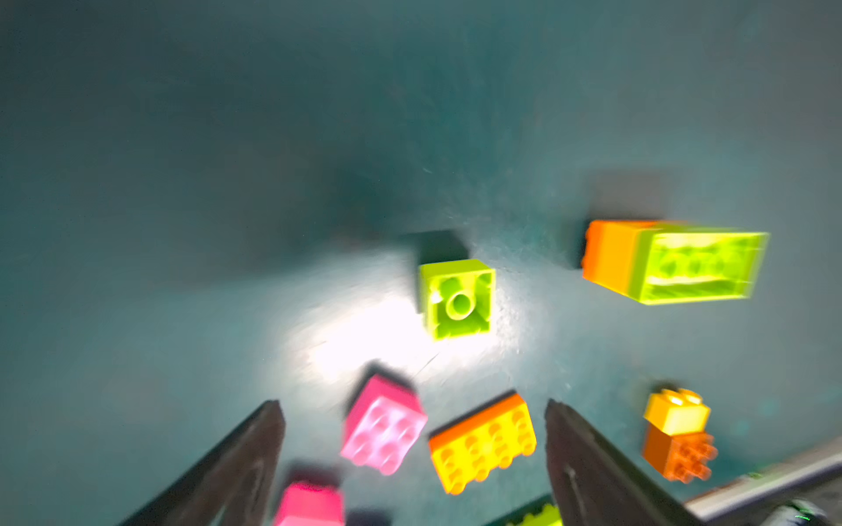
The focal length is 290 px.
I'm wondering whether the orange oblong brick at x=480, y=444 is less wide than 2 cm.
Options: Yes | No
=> No
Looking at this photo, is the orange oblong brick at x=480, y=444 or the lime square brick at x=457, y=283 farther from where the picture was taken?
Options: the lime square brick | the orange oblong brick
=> the orange oblong brick
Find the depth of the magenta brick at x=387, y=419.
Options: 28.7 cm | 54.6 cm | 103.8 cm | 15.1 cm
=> 15.1 cm
